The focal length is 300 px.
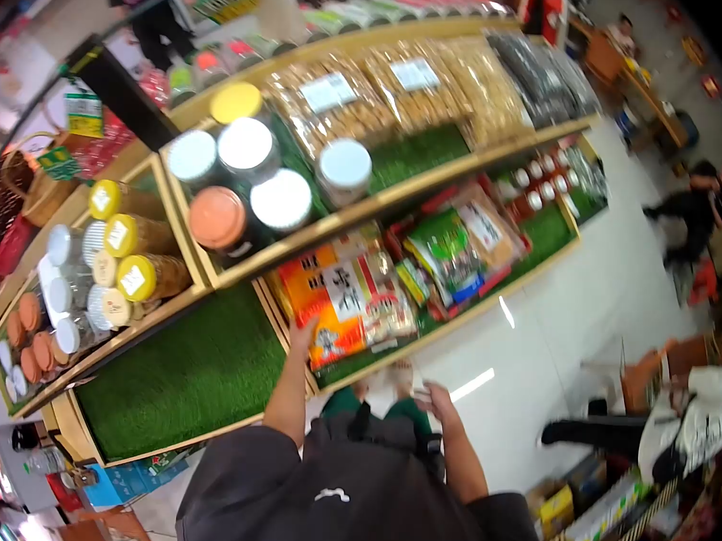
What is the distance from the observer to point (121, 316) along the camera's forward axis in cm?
35.1

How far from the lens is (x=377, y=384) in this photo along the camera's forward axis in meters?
1.464

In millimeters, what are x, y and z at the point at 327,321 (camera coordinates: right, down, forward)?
(-89, 140, 790)

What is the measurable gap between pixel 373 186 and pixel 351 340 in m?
0.430

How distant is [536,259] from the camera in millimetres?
976

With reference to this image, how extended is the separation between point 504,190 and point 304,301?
73.8 cm

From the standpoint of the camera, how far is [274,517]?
194 millimetres

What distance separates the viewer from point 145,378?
2.647 feet

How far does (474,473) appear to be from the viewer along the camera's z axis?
1.331ft

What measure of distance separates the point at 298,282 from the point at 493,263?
57.6cm

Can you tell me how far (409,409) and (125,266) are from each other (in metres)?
0.838

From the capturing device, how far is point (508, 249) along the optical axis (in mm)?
803

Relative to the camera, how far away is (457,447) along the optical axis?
18.69 inches

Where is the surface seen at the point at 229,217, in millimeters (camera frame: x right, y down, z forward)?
(-196, -82, 407)

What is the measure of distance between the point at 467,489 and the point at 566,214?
43.56 inches

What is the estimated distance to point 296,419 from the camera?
1.504ft

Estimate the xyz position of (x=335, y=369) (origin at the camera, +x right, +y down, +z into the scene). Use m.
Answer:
(-0.076, 0.305, 0.866)
